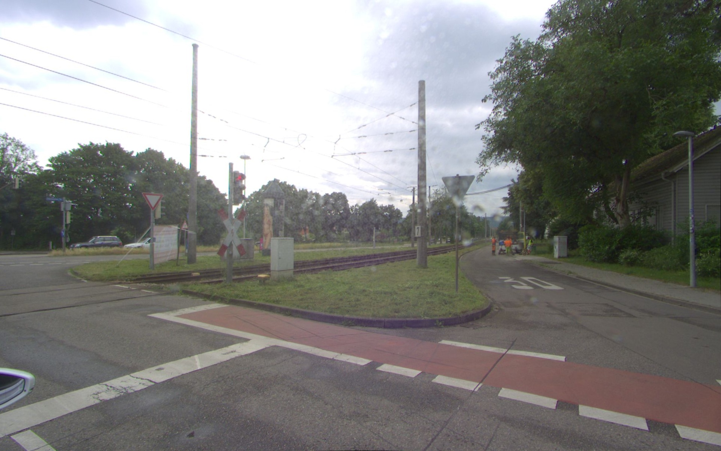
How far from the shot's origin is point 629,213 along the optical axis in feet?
64.9

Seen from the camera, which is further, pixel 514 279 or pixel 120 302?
pixel 514 279

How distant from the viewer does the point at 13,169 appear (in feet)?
162

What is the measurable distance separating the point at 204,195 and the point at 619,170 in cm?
5514

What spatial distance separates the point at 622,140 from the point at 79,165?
2226 inches

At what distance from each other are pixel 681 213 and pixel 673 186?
129 cm

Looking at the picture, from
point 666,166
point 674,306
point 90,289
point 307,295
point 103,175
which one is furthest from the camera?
point 103,175

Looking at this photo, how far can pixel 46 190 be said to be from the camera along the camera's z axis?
1856 inches

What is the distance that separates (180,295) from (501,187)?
4830 centimetres

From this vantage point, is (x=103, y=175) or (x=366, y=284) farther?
(x=103, y=175)

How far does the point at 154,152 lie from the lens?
5411 centimetres

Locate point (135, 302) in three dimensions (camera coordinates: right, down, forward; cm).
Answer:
(-524, 156, 857)

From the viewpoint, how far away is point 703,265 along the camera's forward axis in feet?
40.3

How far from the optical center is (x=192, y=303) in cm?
844

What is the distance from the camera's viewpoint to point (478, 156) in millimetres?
25183

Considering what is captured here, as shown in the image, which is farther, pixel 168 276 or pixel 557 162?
pixel 557 162

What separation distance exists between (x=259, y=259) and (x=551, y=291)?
54.6 ft

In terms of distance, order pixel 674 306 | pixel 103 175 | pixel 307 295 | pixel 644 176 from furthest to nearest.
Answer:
pixel 103 175 → pixel 644 176 → pixel 674 306 → pixel 307 295

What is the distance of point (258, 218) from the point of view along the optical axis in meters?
69.9

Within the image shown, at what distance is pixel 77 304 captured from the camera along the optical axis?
27.2ft

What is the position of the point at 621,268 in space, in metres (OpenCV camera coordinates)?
(11.79, 1.59, 16.68)

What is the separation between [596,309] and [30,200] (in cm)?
6161

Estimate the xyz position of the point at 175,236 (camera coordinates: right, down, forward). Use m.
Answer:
(-9.98, 0.23, 19.89)
